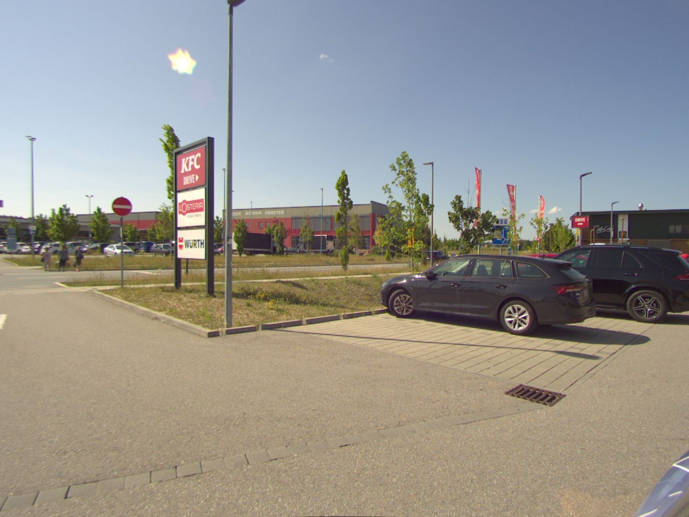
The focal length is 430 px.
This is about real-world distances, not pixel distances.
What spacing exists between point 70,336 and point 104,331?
1.70 feet

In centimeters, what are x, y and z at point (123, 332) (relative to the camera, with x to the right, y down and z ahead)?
(-380, 123, 735)

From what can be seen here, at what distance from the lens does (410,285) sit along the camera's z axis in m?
9.61

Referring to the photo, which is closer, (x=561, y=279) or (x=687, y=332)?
(x=561, y=279)

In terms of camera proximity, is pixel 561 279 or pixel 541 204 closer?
pixel 561 279

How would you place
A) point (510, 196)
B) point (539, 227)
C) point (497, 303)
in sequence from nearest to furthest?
point (497, 303), point (510, 196), point (539, 227)

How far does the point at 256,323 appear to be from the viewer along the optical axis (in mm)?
8281

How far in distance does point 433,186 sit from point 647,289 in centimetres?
1889

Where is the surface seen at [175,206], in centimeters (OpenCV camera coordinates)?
(-544, -163, 1379)

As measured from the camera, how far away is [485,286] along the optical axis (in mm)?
8531

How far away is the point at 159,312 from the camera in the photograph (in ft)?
30.4

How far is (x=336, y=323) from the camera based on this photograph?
28.6ft

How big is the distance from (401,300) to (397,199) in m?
9.11

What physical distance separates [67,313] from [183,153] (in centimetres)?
594

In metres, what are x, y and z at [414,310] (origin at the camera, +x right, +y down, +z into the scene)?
(1.60, 1.14, 9.76)

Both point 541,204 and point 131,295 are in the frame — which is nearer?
point 131,295

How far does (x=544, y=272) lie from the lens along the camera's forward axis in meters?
8.05

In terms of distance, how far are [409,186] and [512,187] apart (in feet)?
51.1

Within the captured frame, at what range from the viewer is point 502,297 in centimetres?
826

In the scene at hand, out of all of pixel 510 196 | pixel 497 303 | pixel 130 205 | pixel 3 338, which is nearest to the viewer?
pixel 3 338

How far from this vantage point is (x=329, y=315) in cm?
919

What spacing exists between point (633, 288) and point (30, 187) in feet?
147

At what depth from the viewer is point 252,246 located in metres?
59.8
